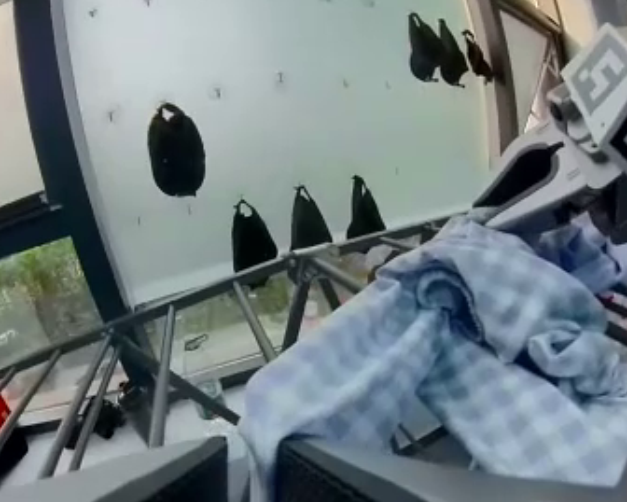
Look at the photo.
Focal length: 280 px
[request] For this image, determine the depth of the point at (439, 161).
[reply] About 45.8 inches.
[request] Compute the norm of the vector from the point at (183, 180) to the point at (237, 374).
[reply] About 25.7 inches.
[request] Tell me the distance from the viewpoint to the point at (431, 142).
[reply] About 44.4 inches.
